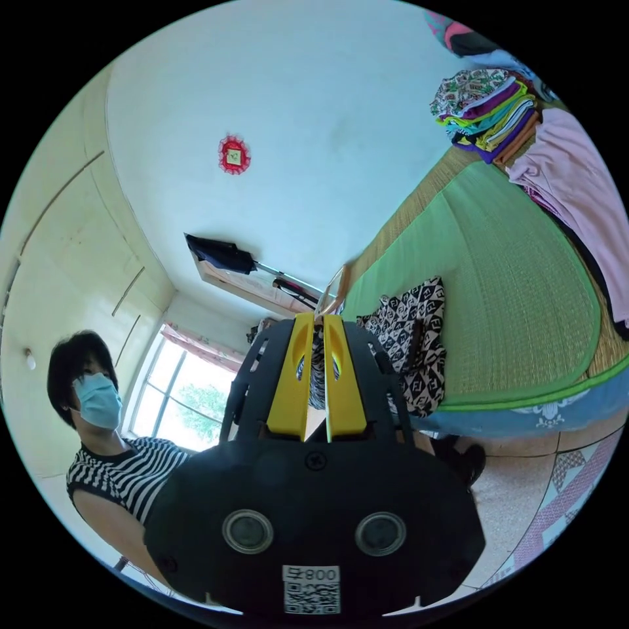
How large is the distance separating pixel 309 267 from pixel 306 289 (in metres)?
0.379

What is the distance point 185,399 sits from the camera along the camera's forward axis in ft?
11.998

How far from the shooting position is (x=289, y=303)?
122.32 inches

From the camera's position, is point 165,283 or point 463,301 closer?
point 463,301

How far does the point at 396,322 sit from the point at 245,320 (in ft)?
13.308

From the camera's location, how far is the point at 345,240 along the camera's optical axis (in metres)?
1.528

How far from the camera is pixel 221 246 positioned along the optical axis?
1.976 metres

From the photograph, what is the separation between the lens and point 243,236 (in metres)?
1.827

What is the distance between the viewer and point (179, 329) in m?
3.754

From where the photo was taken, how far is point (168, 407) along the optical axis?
3.442m

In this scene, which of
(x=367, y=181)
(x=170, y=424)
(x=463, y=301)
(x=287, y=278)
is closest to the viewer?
(x=463, y=301)

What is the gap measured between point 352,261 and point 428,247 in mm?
1109

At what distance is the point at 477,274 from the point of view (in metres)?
0.377

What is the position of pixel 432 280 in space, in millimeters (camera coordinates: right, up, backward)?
(368, 127, -516)

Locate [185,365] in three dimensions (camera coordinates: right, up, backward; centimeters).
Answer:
(-336.6, -116.8, -385.8)

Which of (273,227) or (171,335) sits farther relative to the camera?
(171,335)

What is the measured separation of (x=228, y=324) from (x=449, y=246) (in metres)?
4.497

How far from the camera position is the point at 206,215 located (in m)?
1.663

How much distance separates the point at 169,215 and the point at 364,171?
2478mm

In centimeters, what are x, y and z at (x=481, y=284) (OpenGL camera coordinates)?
(42.1, 9.2, -35.7)

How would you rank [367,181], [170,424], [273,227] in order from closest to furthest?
[367,181] → [273,227] → [170,424]

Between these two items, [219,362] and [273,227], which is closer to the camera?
[273,227]

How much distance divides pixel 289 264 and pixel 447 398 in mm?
2011
